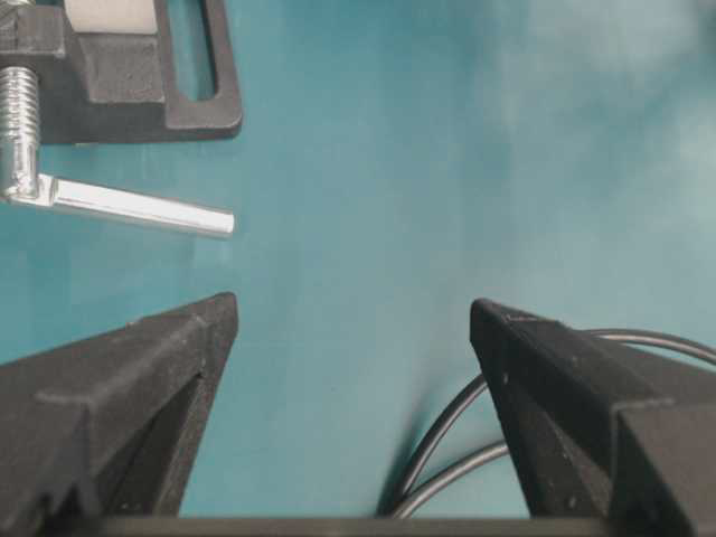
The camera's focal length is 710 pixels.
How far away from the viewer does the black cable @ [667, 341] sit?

I'd estimate 28.5 centimeters.

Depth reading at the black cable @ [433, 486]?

Maybe 26.0 centimeters.

